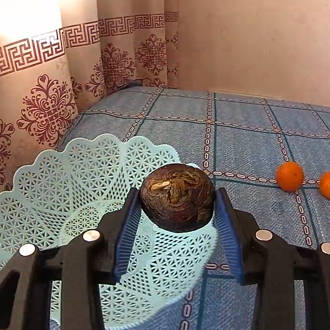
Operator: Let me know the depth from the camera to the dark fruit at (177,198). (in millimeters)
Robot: 107 mm
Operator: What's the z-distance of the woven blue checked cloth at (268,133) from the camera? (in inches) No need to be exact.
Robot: 15 in
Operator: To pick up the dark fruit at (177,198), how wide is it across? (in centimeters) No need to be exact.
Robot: 4 cm
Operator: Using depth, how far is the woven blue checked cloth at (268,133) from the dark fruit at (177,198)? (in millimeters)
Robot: 312 mm
